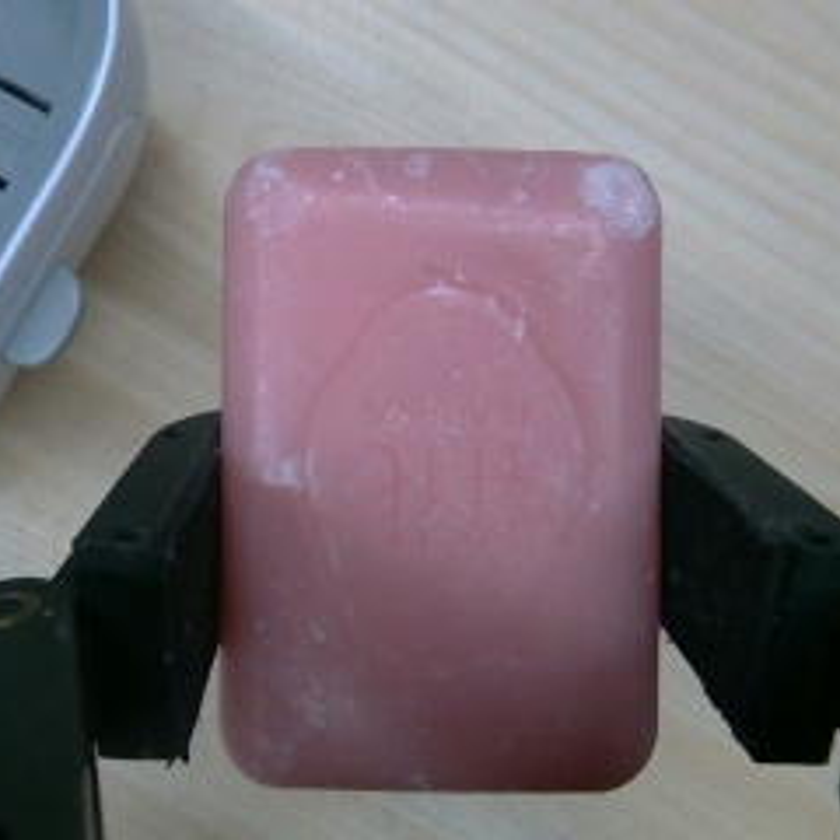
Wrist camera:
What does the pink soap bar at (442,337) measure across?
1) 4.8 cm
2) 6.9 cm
1)
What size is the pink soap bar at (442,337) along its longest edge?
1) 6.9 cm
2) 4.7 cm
1)
